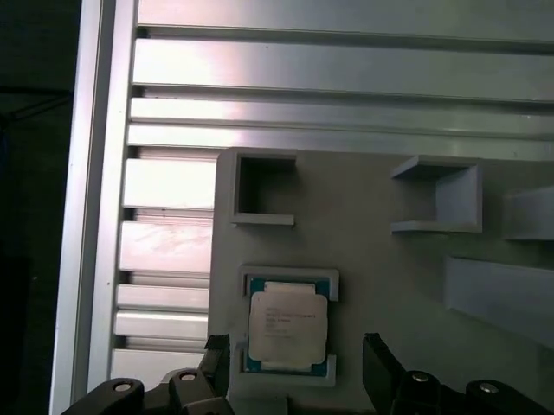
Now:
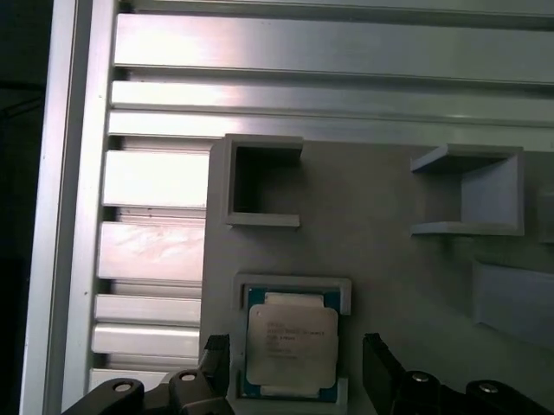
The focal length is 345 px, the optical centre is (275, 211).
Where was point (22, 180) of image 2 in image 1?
[29, 181]
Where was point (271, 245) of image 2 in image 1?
[270, 241]
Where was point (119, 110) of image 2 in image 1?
[137, 123]
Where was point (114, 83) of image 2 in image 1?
[133, 99]
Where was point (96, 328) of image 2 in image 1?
[118, 314]
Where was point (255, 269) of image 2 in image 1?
[256, 262]
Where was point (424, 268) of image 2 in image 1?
[403, 261]
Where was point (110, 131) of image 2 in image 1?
[129, 142]
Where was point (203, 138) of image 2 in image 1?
[211, 148]
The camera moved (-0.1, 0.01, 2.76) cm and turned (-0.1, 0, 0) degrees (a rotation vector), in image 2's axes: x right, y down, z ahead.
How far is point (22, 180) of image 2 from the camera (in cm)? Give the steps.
In image 1: (29, 181)
Lens distortion: small
Corrected for the turn = (29, 181) rotated by (0.1, 0, 0) degrees = (29, 180)
Shift in x = 29 - 22 = 7 px, too small to triangulate
Depth by eye ~ 104.9 cm
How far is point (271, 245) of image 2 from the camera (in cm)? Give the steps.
In image 1: (270, 241)
Lens distortion: small
Corrected for the turn = (270, 241) rotated by (0.1, 0, 0) degrees = (270, 240)
Shift in y = 240 - 245 = -5 px, too small to triangulate
Depth by eye ~ 18.1 cm
